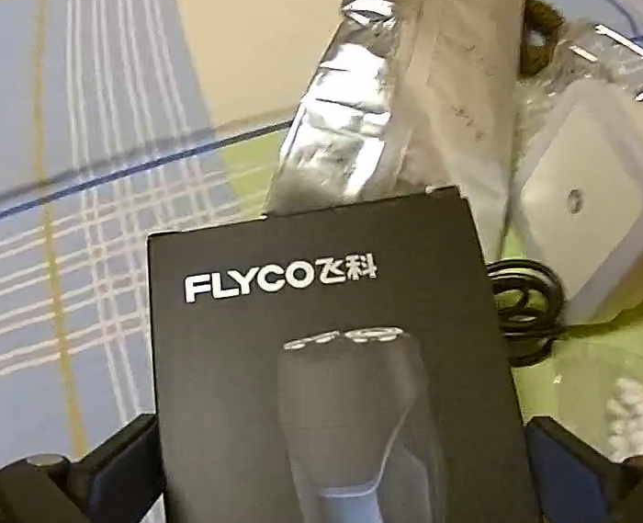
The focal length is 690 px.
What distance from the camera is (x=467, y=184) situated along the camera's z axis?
0.772 feet

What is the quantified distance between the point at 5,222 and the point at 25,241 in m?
0.015

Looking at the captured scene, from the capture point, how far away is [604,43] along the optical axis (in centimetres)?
26.7

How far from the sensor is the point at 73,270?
9.60 inches

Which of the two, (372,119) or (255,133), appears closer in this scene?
(372,119)

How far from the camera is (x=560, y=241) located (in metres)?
0.216

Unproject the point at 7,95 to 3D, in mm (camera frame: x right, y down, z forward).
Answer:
(-155, -81, 305)

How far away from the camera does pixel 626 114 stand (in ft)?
0.630

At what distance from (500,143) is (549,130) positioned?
26 mm

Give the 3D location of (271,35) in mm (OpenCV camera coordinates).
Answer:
(-25, -109, 319)

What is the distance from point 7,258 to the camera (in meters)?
0.248

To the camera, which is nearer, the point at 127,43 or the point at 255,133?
the point at 255,133

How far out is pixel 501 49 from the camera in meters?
0.262

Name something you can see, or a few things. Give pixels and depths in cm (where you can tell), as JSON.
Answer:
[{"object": "black shaver box", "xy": [338, 403]}, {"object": "bench", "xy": [16, 119], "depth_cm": 29.4}]

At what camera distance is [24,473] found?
0.091 meters

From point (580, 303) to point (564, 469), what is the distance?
11.2 cm
